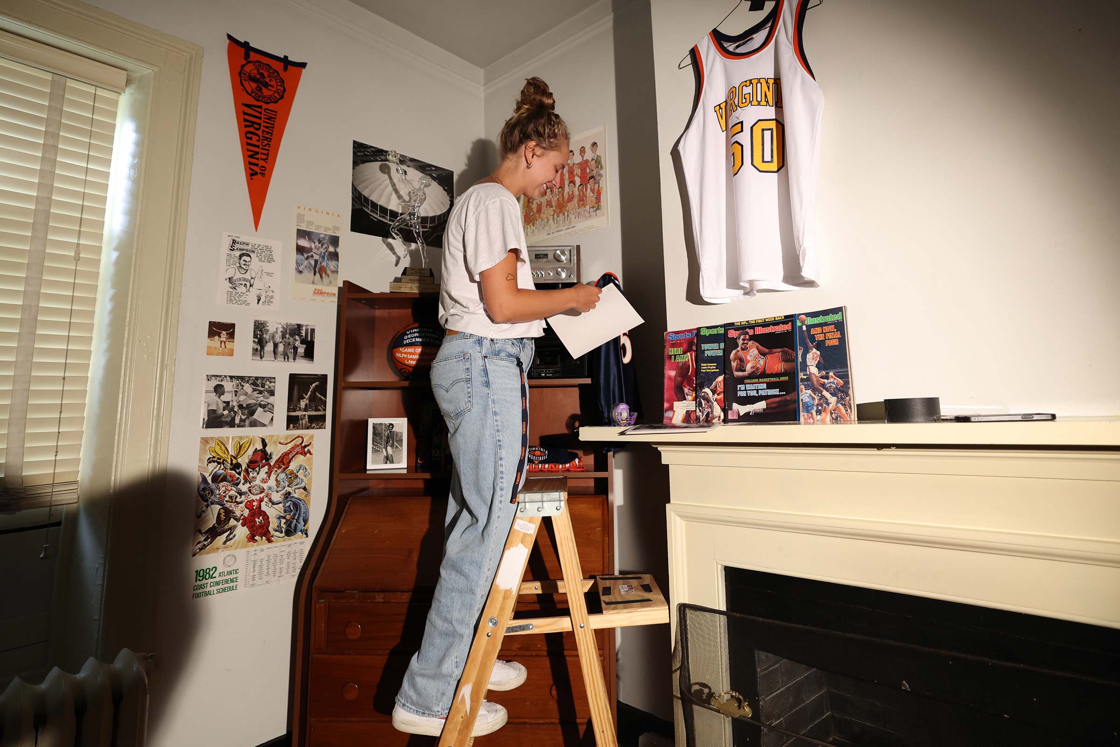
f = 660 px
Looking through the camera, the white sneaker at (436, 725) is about 1482 millimetres away.
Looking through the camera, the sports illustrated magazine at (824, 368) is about 1558 millimetres away.
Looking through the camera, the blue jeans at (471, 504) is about 1544 millimetres away.
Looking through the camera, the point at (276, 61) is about 2225 millimetres away.
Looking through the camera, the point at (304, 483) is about 2209 millimetres away.
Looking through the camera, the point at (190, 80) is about 2004 millimetres away.
